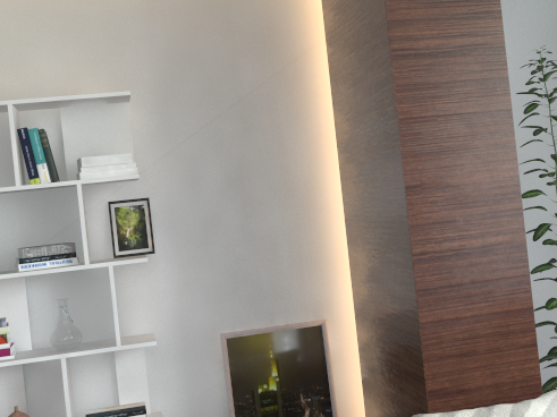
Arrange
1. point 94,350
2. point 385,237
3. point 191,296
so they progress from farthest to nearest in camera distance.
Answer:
point 191,296
point 94,350
point 385,237

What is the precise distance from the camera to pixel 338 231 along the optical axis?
4.80m

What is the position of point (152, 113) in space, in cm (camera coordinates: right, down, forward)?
(-57, -44, 467)

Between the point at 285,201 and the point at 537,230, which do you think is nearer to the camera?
the point at 537,230

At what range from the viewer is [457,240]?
368 cm

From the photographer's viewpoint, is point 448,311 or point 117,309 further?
point 117,309

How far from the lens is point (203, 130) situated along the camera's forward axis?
4703 mm

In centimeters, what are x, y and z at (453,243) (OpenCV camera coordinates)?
(65, 13, 368)

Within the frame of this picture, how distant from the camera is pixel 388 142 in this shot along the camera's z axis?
3.80 m

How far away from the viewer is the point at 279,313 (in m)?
4.76

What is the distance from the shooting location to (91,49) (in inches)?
182

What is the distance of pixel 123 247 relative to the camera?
4.60 m

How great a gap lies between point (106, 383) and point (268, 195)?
112 cm

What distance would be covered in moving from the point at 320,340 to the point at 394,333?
0.81 meters

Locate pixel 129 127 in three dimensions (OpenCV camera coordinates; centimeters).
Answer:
(-67, -37, 462)

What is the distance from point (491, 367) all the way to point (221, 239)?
1528mm

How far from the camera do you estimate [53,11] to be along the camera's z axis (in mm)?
4597

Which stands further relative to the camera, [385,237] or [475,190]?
[385,237]

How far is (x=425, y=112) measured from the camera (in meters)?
3.67

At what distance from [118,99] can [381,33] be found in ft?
4.32

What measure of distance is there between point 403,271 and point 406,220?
23 centimetres

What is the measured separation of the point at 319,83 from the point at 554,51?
119cm

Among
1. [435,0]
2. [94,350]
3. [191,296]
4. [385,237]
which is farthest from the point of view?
[191,296]
